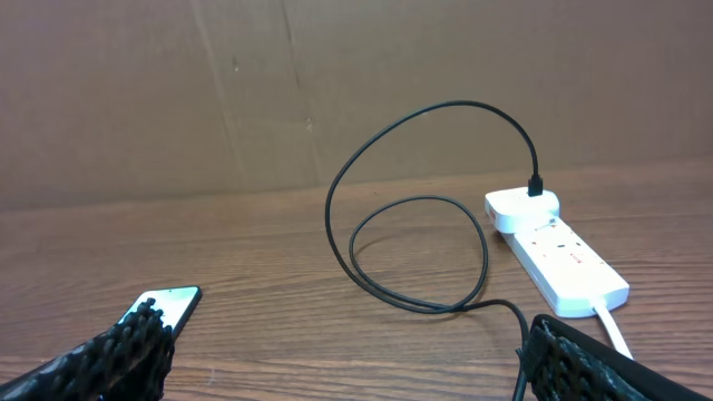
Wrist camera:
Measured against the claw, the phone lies left.
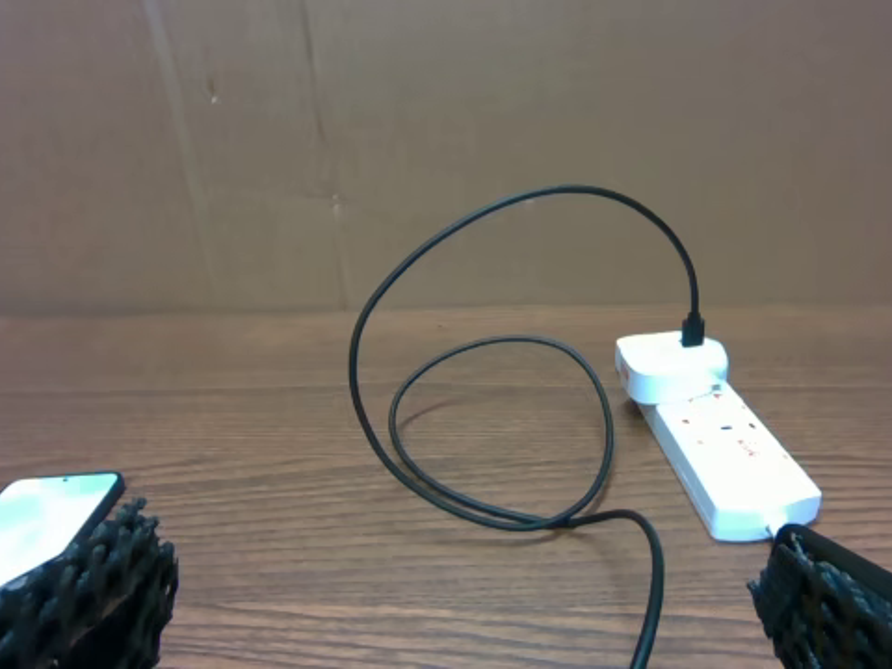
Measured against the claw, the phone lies left.
